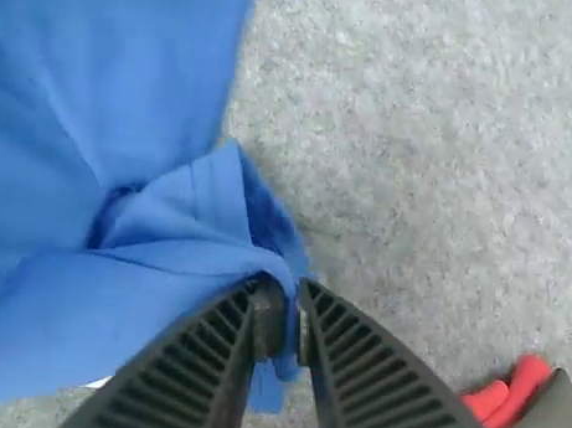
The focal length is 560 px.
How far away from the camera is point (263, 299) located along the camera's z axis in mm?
127

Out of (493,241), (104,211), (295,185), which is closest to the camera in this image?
(104,211)

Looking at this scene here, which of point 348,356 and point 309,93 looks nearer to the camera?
point 348,356

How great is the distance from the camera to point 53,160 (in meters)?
0.203

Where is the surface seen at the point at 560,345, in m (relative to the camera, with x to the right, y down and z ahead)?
(0.164, 0.079, 0.328)

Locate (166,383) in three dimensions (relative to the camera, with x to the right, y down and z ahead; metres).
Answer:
(-0.019, 0.028, 0.095)

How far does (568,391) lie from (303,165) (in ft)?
0.603

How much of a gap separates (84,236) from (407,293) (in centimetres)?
15.8

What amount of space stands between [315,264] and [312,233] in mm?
15

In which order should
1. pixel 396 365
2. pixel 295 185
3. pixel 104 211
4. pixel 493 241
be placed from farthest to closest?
1. pixel 493 241
2. pixel 295 185
3. pixel 104 211
4. pixel 396 365

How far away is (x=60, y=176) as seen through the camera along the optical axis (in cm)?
20.2

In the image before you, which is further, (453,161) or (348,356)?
(453,161)

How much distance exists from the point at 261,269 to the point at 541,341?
0.244 metres

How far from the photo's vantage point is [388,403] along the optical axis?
91 millimetres

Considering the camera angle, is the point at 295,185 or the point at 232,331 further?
the point at 295,185

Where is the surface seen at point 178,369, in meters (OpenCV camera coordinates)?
(-0.018, 0.026, 0.098)

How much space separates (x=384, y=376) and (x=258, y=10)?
0.192m

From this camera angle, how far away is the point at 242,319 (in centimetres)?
11.7

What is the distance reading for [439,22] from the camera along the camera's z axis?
28.5 cm

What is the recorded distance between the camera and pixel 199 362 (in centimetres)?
10.1

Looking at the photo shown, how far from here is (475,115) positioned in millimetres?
296

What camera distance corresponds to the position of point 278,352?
0.132m

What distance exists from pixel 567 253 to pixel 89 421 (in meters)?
0.313
